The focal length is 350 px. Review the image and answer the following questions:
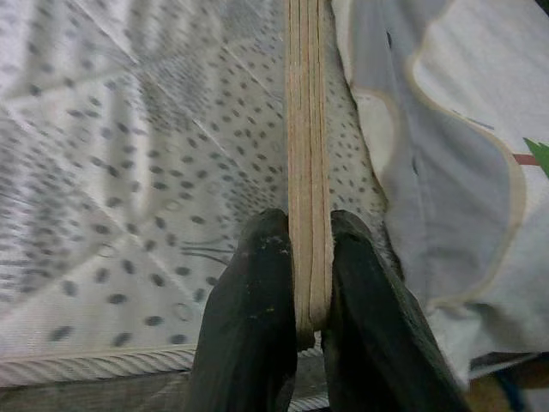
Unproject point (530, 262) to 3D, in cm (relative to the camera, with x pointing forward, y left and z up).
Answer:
(23.7, -17.1, -3.8)

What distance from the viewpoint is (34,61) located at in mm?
220

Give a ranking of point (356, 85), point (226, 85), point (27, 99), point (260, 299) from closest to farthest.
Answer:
1. point (260, 299)
2. point (27, 99)
3. point (226, 85)
4. point (356, 85)

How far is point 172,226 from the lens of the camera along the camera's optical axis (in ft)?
0.706

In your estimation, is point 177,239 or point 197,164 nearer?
point 177,239

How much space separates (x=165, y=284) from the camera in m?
0.196

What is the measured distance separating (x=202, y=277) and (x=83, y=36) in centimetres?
19.2

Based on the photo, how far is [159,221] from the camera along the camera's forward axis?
0.212m

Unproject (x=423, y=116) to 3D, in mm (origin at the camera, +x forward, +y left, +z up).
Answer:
(313, -130, 80)

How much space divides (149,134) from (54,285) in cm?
11.3

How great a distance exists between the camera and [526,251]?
0.237m

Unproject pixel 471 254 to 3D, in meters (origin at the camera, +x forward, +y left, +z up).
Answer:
(0.259, -0.143, -0.036)

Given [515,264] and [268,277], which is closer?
[268,277]

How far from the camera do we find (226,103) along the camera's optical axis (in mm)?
292

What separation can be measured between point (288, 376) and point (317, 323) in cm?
1.1

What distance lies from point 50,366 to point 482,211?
0.925ft

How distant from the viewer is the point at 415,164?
313mm

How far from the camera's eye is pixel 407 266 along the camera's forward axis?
29.6cm

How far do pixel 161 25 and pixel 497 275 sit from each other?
12.86 inches

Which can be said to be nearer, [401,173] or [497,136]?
[497,136]

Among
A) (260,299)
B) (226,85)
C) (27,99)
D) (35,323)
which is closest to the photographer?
(260,299)

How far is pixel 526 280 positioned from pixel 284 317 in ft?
0.821

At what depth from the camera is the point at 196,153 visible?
25.1cm
